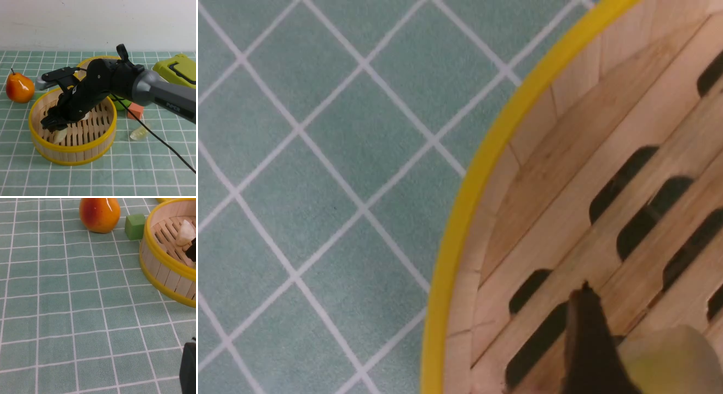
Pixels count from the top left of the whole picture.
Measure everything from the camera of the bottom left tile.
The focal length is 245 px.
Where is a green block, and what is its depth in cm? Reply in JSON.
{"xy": [135, 223], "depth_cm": 46.8}
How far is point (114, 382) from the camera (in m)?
0.31
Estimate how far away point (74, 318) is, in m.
0.37
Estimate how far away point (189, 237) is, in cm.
42.3
